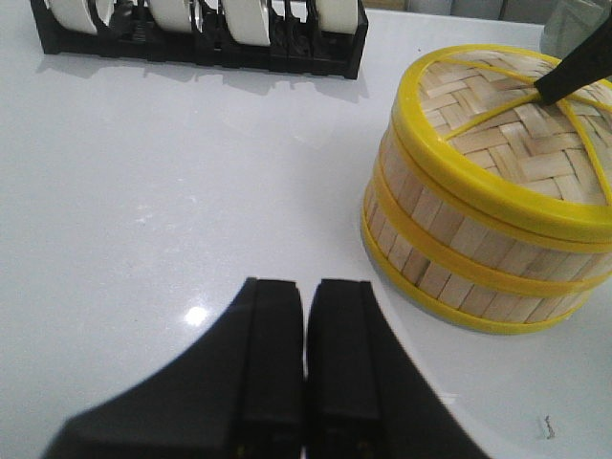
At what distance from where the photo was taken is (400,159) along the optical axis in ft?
1.16

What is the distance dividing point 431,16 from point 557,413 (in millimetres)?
682

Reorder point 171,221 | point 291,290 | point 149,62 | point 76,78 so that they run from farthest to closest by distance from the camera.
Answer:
point 149,62 → point 76,78 → point 171,221 → point 291,290

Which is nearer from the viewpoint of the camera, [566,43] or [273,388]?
[273,388]

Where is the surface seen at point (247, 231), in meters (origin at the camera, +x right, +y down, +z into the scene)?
(-0.055, 0.022, 0.432)

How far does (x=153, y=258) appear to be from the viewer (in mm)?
397

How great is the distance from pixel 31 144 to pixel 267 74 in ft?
0.97

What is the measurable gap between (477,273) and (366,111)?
310 millimetres

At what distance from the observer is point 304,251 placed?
424mm

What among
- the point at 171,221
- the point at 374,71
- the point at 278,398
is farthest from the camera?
the point at 374,71

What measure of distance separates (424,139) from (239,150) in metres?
0.24

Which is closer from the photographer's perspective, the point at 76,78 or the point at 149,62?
the point at 76,78

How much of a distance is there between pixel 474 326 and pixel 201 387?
0.35 meters

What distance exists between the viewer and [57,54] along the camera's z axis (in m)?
0.59

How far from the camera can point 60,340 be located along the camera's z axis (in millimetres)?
337

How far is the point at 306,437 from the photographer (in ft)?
0.26

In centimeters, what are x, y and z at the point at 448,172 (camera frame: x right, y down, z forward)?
(9.4, -2.4, 31.2)

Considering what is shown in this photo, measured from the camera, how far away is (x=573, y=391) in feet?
1.19

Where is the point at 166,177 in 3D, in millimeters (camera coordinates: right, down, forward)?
(-139, -31, 467)

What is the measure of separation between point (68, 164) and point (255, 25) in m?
0.28

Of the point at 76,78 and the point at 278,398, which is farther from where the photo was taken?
the point at 76,78

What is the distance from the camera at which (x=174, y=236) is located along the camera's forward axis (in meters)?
0.42

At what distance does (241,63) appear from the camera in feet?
2.04
